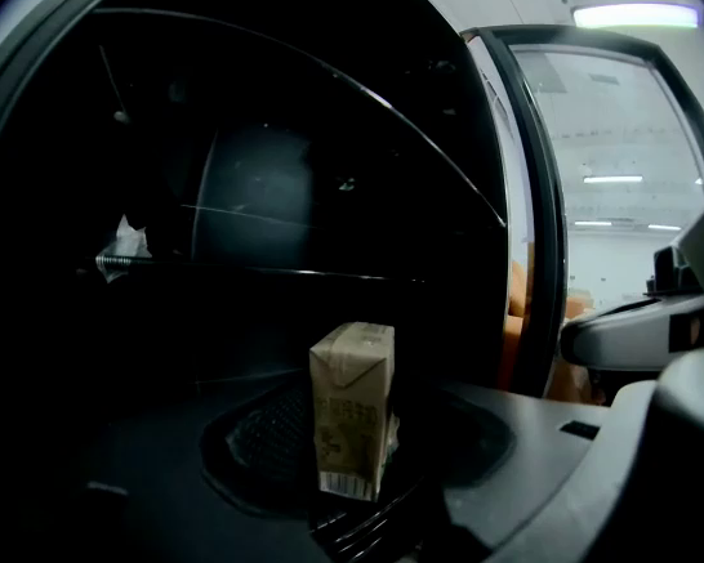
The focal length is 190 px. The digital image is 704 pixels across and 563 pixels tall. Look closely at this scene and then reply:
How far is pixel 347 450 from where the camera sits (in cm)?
7.9

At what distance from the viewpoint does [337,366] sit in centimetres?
8.5

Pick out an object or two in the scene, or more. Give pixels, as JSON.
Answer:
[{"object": "dark open fridge", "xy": [259, 197]}]

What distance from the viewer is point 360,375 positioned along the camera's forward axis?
0.275ft

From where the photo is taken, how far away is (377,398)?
8.1 cm

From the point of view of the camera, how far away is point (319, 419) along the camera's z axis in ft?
0.27

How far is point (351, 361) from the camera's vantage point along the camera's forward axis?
0.09 metres
